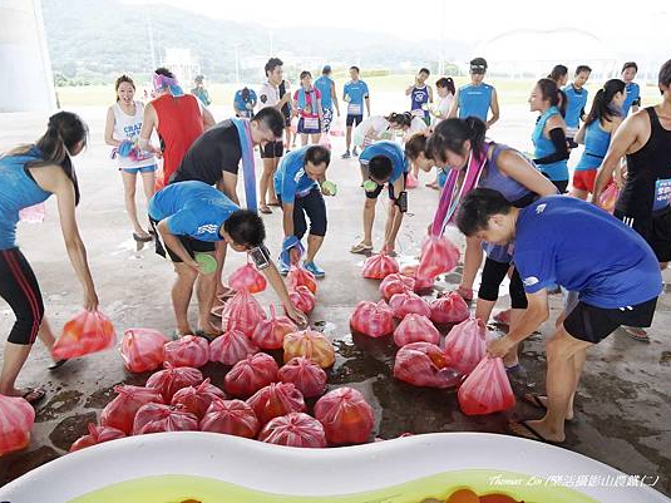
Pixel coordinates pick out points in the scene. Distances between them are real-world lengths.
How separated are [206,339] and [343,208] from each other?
140 inches

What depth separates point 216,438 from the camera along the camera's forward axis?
73.7 inches

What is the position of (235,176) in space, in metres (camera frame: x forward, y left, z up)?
(3.48, 0.69, 0.51)

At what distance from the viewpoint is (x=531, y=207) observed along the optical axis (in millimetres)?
2092

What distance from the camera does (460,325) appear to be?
295 centimetres

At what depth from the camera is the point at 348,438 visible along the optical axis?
7.68ft

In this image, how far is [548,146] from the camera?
4012 mm

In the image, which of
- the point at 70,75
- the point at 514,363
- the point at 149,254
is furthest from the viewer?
the point at 70,75

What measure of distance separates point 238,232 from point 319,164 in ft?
4.38

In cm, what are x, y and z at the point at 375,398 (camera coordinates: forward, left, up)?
(275, -21, -79)

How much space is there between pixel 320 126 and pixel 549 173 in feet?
17.0

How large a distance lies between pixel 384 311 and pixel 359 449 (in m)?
1.51

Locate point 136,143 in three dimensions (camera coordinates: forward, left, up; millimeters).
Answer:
(4892, 1927, 1042)

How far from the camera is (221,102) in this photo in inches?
969

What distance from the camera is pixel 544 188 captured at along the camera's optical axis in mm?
2576

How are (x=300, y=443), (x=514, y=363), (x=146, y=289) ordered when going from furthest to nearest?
1. (x=146, y=289)
2. (x=514, y=363)
3. (x=300, y=443)

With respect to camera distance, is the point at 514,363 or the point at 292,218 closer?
the point at 514,363

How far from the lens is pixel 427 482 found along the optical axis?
1.85 meters

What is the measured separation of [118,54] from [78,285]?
7095 centimetres

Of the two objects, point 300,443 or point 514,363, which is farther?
point 514,363

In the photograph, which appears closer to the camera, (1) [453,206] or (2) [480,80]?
(1) [453,206]

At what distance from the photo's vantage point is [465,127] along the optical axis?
262 centimetres

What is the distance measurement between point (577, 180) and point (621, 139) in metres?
2.17
